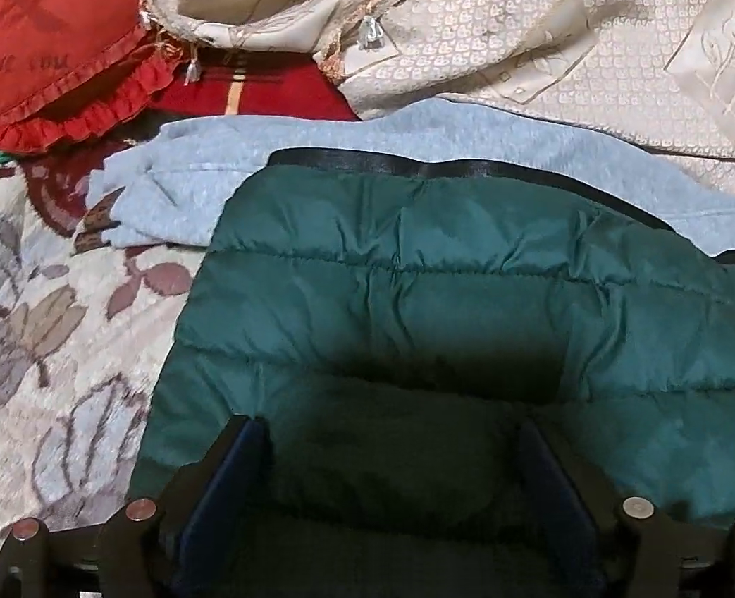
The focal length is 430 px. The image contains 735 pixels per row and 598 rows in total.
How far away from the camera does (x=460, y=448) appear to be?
3.99 inches

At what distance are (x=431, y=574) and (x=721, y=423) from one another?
9.5 cm

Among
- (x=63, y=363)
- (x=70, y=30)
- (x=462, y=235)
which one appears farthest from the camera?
(x=70, y=30)

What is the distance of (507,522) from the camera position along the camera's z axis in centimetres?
9.0

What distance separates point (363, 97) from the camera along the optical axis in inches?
14.16

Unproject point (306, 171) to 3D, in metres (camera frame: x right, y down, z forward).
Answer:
(-0.024, -0.050, 0.165)

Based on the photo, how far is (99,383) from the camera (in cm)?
20.8

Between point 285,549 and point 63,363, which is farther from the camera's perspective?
point 63,363

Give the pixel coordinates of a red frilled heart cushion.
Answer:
(17,25)

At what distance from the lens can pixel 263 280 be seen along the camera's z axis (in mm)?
141

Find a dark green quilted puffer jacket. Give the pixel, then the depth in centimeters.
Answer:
(532, 314), 12.2 centimeters

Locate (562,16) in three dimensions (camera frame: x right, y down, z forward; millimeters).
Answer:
(168, -251, 295)

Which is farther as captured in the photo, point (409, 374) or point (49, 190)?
point (49, 190)

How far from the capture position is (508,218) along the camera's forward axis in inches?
5.57

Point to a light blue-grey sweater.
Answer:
(392,144)

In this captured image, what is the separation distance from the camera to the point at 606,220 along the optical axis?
0.14 meters

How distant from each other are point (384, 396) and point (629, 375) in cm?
7.1

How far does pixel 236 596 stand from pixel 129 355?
0.18 metres

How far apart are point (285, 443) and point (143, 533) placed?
47mm

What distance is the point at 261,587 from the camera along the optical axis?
0.08 meters
